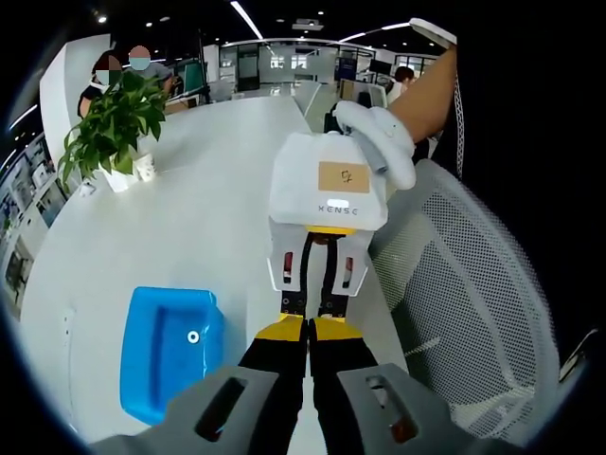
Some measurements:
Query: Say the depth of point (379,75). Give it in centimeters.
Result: Roughly 337.0cm from the viewpoint.
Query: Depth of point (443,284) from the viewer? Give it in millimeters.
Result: 207mm from the camera.
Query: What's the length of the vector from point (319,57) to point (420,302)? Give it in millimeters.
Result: Estimated: 6078mm.
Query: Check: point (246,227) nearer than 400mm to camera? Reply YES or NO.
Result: YES
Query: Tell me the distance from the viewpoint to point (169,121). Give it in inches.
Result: The camera is 38.0in from point (169,121).
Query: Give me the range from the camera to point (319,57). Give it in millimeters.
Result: Depth: 3984mm.
